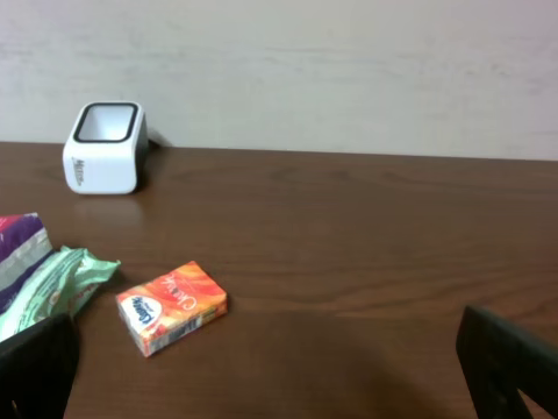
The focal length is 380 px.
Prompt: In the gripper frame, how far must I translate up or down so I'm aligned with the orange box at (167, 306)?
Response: down 115 millimetres

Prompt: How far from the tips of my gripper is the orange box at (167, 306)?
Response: 207 millimetres

